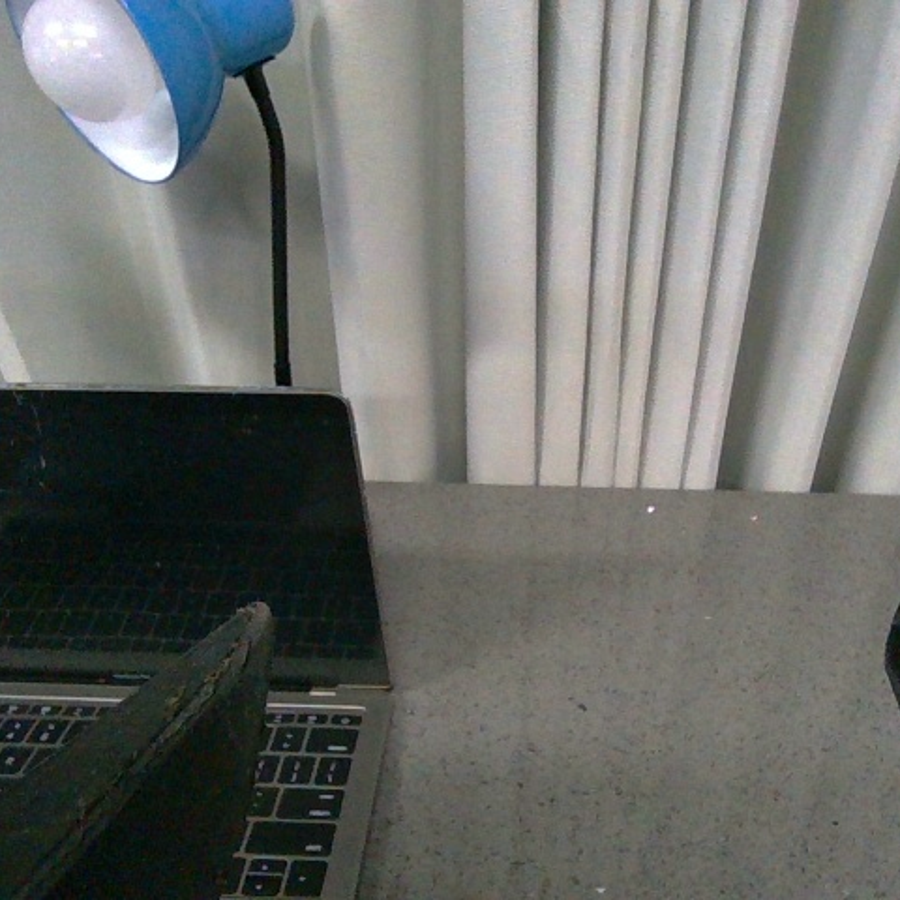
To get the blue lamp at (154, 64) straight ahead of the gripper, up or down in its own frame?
Up
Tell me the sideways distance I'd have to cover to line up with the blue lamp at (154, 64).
17.5 cm left
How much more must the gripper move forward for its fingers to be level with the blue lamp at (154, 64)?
Around 31.7 cm
